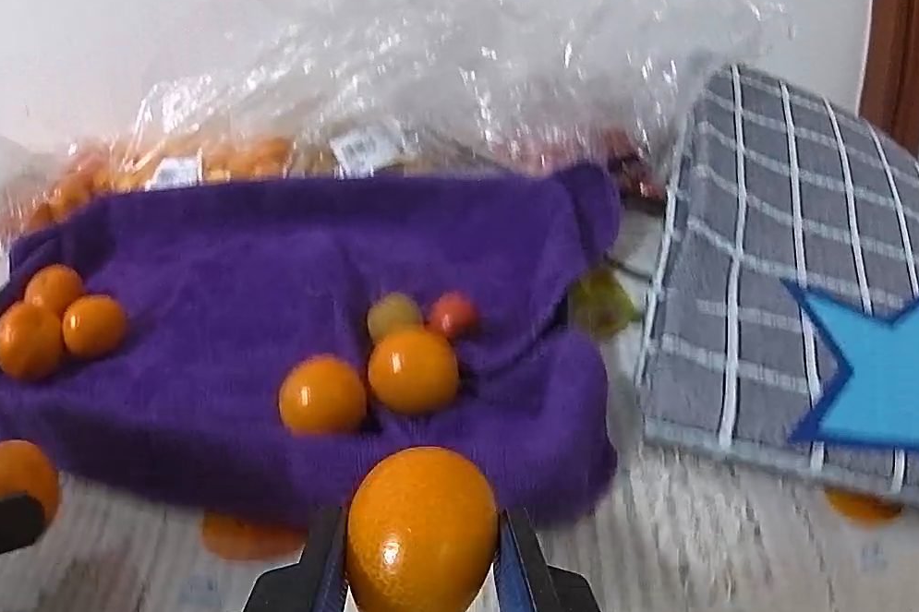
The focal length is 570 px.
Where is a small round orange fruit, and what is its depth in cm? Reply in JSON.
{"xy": [320, 398], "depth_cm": 20.6}
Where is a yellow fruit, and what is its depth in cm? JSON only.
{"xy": [423, 515], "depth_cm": 10.6}
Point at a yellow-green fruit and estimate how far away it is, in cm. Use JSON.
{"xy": [392, 311], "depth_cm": 24.7}
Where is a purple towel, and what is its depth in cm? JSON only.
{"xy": [234, 282], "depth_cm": 31.3}
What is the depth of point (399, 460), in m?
0.118
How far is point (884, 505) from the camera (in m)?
0.170
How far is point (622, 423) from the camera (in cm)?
22.2
